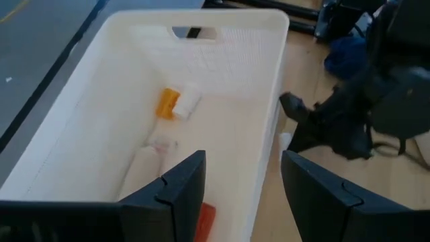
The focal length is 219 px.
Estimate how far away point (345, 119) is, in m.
0.312
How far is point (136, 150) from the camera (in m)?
0.450
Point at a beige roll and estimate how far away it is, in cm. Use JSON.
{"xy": [143, 167], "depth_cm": 42.3}
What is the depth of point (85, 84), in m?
0.296
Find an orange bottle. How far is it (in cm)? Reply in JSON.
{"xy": [166, 103], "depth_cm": 48.9}
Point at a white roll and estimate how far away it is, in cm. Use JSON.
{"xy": [189, 101], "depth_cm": 48.5}
